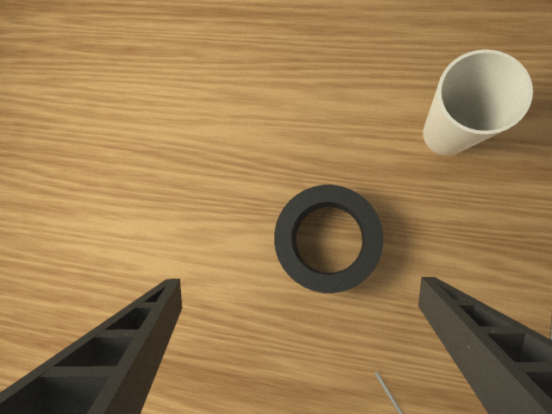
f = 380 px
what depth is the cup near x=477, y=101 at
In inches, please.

15.4 in

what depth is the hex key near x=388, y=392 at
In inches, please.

16.1 in

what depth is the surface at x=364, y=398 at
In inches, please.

16.4 in

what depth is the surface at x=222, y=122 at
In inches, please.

19.0 in

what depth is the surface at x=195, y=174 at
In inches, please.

18.9 in

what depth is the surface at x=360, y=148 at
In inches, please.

17.7 in

